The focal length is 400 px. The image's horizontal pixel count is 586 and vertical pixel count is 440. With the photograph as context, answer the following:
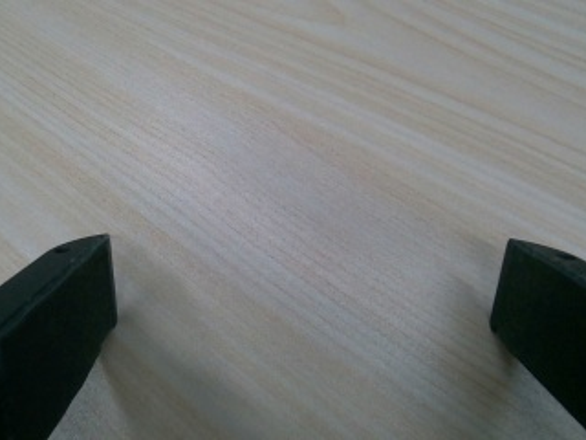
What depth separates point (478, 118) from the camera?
0.13 m

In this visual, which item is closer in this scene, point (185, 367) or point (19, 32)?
point (185, 367)

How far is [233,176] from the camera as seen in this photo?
0.382 feet

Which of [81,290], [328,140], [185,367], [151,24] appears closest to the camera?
[81,290]

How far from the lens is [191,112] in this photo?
127 mm

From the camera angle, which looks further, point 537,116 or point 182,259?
point 537,116

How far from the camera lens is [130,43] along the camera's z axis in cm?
14.0

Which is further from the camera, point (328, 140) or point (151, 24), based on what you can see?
point (151, 24)

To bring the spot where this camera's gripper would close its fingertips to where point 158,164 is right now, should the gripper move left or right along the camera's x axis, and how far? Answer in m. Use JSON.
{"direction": "left", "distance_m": 0.041}

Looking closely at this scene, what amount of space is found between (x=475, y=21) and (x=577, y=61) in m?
0.04

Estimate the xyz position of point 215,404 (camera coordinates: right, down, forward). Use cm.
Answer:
(-1.8, 4.2, 8.8)

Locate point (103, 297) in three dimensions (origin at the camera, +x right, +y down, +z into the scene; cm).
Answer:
(-3.7, 1.5, 7.5)

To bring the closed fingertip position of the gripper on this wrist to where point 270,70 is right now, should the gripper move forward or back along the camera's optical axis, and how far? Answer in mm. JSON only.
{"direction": "forward", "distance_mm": 25}

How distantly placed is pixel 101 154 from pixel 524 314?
0.12 metres

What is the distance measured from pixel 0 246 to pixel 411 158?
4.70 inches

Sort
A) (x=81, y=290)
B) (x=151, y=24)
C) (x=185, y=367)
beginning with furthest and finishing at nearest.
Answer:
(x=151, y=24), (x=185, y=367), (x=81, y=290)

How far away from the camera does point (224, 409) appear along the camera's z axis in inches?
3.47

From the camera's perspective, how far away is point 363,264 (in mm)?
106

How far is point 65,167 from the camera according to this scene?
114 millimetres

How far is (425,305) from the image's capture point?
103 mm

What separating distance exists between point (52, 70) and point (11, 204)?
0.05m

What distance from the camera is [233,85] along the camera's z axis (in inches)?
5.24

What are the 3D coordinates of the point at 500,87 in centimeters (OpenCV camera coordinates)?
(7.0, -4.5, 13.9)

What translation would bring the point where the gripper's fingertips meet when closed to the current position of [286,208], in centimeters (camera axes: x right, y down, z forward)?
(-0.2, -1.0, 0.0)

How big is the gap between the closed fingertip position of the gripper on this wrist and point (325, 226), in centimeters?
1.0

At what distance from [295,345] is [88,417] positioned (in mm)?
49
